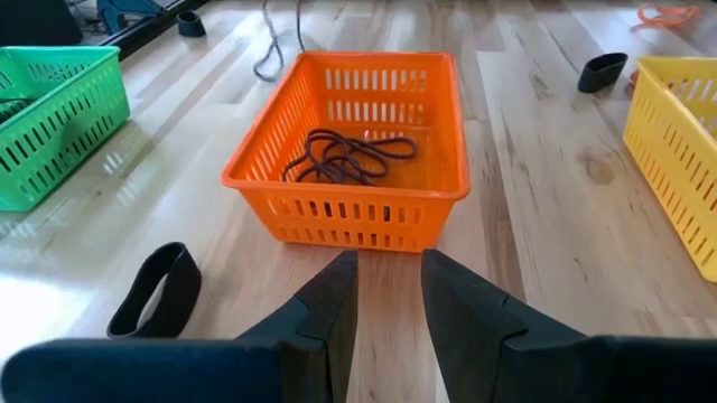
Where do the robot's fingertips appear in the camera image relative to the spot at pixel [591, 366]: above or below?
above

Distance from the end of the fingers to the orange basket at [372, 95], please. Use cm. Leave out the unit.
19.6

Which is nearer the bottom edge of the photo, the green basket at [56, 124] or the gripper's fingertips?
the gripper's fingertips

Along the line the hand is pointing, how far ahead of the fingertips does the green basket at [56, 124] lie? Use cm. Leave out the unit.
15.4

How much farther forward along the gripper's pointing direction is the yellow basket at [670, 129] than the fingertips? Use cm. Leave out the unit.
11.6

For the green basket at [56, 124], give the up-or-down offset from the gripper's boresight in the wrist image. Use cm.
2.3 up

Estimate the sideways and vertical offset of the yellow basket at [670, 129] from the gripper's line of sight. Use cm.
17.0 right, 2.5 up

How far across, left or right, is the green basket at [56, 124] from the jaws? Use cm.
22.0 left

